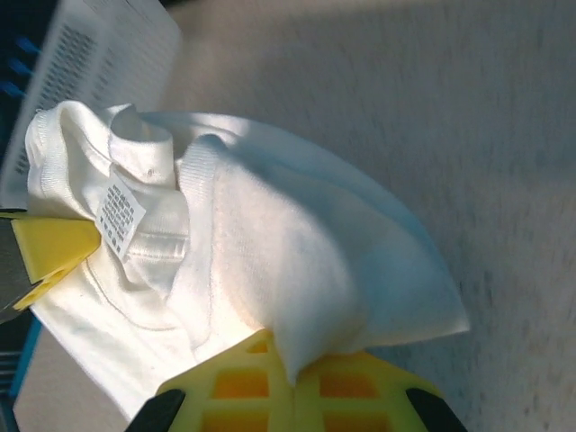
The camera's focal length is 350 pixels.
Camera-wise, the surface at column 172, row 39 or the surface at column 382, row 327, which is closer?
surface at column 382, row 327
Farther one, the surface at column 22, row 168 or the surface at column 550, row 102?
surface at column 22, row 168
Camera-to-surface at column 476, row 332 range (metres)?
0.189
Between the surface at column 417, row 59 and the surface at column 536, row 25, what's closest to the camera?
surface at column 536, row 25
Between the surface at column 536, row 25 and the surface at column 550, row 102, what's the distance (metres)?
0.050
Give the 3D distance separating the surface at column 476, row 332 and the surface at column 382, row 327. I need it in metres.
0.137
